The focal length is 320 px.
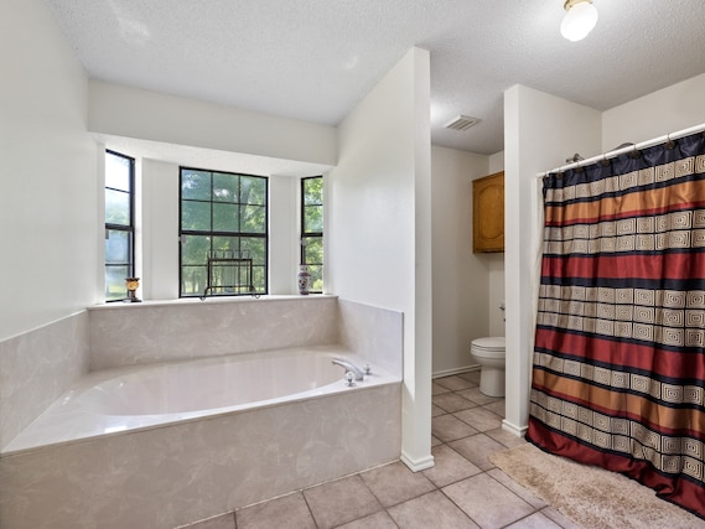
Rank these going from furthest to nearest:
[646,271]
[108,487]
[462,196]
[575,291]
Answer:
1. [462,196]
2. [575,291]
3. [646,271]
4. [108,487]

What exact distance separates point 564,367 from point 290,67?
101 inches

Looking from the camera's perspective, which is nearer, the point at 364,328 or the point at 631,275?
the point at 631,275

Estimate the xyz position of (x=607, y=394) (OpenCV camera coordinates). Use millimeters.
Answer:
(1462, 744, 1828)

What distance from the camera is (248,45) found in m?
1.84

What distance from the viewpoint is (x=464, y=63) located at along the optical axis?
2.01m

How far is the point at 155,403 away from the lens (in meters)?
2.21

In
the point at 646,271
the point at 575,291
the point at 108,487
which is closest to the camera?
the point at 108,487

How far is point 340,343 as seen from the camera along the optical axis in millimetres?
2877

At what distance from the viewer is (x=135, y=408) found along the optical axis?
2.10m

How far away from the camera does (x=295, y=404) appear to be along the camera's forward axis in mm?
1722

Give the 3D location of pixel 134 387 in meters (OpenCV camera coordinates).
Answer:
(-1.44, 0.81, 2.15)

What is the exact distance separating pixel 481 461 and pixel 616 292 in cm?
127

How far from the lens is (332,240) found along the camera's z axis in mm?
3044

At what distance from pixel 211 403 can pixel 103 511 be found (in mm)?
989

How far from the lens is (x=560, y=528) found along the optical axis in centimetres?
142

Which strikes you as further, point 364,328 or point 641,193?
point 364,328

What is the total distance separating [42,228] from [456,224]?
3.28 meters

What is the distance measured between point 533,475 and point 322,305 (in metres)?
1.88

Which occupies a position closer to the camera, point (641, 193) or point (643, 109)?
point (641, 193)

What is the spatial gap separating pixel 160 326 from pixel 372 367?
161 cm

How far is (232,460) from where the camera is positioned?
1.60 meters

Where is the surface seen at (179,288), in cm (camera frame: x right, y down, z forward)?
(-152, 21, 286)
